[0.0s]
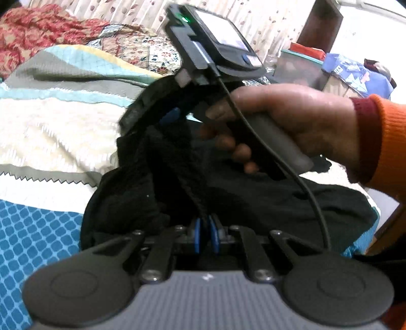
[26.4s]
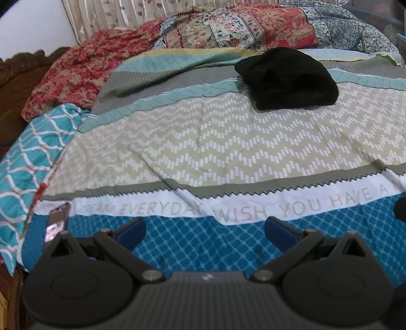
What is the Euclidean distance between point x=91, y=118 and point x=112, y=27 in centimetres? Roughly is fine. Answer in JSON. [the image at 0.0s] {"value_cm": 69}
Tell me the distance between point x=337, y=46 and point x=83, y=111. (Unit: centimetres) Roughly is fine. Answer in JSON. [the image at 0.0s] {"value_cm": 231}
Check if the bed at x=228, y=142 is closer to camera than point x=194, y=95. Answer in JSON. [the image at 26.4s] {"value": true}
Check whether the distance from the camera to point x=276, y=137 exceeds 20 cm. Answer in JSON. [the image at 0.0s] {"value": false}
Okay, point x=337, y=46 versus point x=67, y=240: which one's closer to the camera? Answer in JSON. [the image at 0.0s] {"value": "point x=67, y=240"}
